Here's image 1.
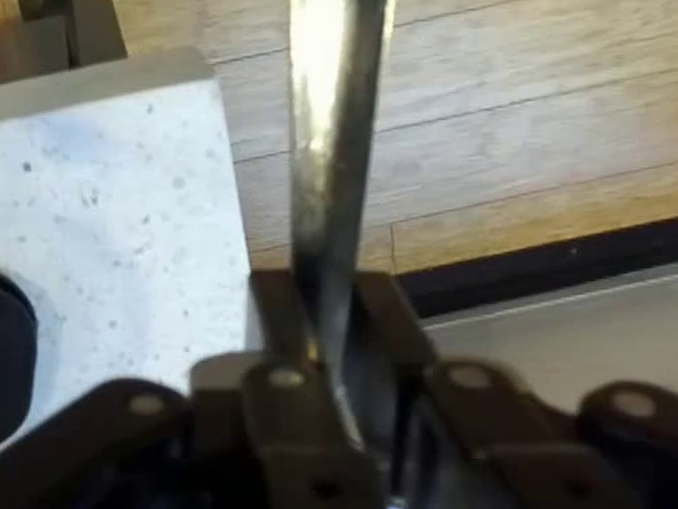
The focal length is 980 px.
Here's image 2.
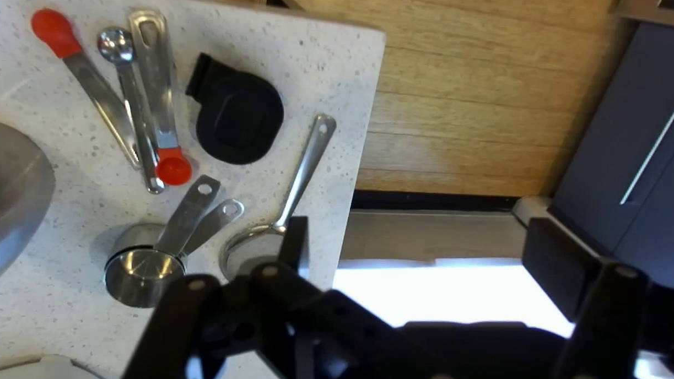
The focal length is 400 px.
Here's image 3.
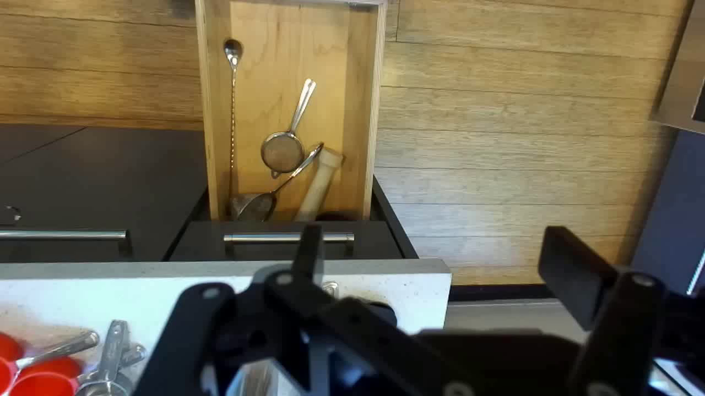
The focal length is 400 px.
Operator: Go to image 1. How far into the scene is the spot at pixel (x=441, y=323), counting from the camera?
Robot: 4.9 feet
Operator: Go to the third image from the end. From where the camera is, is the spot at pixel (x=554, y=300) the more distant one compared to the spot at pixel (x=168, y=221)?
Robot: yes
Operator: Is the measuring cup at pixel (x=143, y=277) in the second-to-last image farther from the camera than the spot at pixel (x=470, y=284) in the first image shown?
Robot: no
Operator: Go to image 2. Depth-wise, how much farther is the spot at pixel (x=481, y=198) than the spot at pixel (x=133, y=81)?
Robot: 4.4 feet
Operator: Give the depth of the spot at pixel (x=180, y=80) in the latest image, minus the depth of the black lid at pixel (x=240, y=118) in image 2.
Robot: 3.1 feet
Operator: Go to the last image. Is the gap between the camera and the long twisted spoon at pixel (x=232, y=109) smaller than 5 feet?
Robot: yes
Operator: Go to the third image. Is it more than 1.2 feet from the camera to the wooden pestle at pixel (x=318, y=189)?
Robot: yes
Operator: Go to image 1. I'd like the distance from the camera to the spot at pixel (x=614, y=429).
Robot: 0.4 feet
